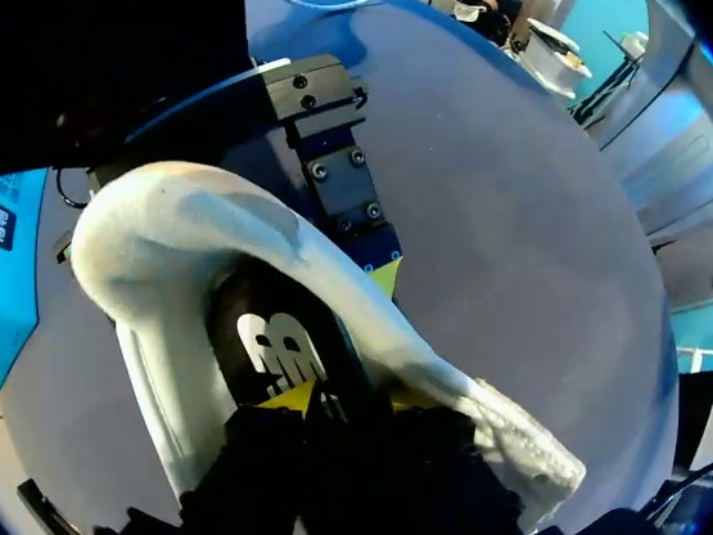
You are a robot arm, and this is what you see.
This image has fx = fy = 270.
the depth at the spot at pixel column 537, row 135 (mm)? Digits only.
196
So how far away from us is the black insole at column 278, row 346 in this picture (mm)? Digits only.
104
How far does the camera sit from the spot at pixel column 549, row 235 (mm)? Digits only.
167
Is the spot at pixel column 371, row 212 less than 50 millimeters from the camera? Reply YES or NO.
NO
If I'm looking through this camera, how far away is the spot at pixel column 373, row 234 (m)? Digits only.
0.093
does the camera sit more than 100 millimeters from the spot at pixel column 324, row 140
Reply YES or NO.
NO
